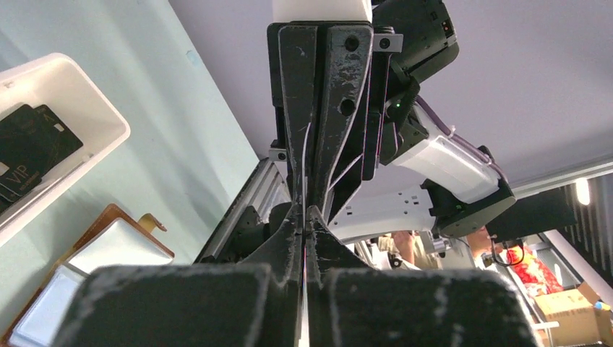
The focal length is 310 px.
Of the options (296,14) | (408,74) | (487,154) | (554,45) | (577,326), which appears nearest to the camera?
(296,14)

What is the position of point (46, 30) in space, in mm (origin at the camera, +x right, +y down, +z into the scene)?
(-307, -168, 361)

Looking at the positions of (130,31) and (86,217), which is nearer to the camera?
(86,217)

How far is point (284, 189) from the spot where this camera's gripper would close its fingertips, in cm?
69.0

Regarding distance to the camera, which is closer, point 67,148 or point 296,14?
point 296,14

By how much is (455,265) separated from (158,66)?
1.019 meters

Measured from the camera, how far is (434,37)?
9.21 inches

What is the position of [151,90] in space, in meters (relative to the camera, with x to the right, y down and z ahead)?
(-0.250, -0.132, 0.492)

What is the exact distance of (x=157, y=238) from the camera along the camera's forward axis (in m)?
0.408

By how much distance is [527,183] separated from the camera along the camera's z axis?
0.725m

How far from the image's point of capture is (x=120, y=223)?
0.316 metres

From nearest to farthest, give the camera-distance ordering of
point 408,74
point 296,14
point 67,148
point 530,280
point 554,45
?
point 296,14 → point 408,74 → point 67,148 → point 554,45 → point 530,280

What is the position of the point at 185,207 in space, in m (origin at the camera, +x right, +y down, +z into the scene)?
(-0.188, 0.052, 0.474)

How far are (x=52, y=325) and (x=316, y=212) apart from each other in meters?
0.281

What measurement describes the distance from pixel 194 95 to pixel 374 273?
634 millimetres

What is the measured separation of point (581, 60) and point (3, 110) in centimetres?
86.9

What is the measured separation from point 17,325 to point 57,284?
0.039 meters

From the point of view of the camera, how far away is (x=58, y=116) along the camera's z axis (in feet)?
1.084

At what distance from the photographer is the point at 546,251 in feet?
12.684

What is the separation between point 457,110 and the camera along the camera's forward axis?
66.3 centimetres

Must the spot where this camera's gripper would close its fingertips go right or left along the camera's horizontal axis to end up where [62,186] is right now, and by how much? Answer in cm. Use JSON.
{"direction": "left", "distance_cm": 20.3}

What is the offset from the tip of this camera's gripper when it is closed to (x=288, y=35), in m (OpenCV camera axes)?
(-0.009, -0.089, 0.008)

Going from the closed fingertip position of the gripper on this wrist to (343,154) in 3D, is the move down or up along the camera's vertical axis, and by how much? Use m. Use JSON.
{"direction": "up", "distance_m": 0.031}

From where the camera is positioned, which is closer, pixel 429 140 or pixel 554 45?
pixel 429 140

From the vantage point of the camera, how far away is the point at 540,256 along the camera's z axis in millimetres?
3874

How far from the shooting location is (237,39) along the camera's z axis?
686 mm
